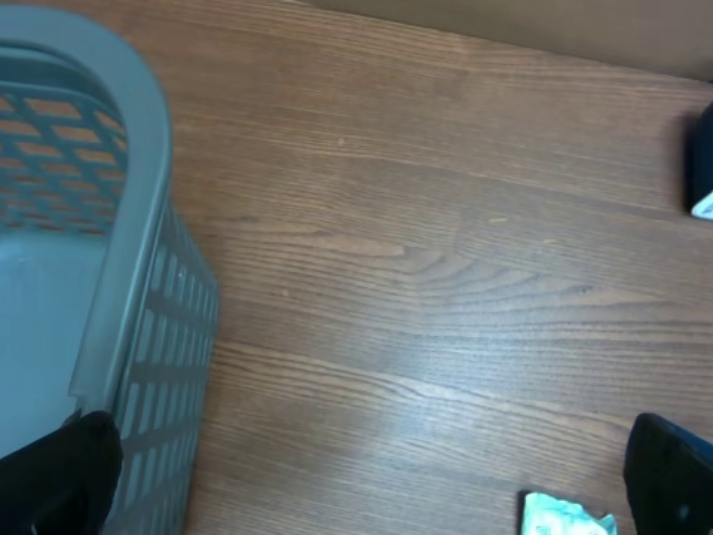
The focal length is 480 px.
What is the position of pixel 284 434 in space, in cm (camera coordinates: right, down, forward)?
(-6.4, 15.0, 43.3)

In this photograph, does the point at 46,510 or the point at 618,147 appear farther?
the point at 618,147

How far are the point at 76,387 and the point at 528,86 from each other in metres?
0.510

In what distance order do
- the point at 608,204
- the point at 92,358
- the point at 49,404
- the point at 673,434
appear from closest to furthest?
the point at 673,434 < the point at 92,358 < the point at 49,404 < the point at 608,204

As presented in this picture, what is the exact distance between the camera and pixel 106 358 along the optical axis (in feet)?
0.543

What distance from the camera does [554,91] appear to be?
1.697 ft

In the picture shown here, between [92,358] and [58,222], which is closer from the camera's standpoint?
[92,358]

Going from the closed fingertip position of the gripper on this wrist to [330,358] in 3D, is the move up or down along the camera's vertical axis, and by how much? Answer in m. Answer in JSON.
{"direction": "down", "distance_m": 0.051}

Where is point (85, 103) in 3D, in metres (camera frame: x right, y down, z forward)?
(-0.131, -0.079, 0.234)

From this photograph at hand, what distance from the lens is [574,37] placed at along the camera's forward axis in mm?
510

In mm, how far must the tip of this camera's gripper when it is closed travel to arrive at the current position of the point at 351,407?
355

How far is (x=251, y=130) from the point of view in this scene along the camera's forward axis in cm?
50.6

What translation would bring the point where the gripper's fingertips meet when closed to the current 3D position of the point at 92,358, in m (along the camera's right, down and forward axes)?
(-0.091, -0.003, 0.070)

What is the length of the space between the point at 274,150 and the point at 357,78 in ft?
0.400

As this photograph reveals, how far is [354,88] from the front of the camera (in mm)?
518

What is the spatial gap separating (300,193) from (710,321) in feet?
1.381

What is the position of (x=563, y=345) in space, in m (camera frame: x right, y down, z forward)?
(0.196, 0.074, 0.451)

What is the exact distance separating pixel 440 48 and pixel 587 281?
295 millimetres

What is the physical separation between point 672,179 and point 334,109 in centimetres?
36.1

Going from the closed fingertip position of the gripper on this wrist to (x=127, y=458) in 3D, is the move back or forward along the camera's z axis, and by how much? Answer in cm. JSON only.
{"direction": "forward", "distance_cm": 14.2}

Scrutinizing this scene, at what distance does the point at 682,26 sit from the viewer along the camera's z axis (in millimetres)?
466

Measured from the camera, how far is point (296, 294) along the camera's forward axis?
0.463 m

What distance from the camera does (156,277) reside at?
251 millimetres

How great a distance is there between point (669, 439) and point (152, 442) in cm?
27.1

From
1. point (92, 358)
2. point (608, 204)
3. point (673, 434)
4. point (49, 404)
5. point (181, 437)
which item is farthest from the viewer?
point (608, 204)

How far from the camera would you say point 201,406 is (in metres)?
0.409
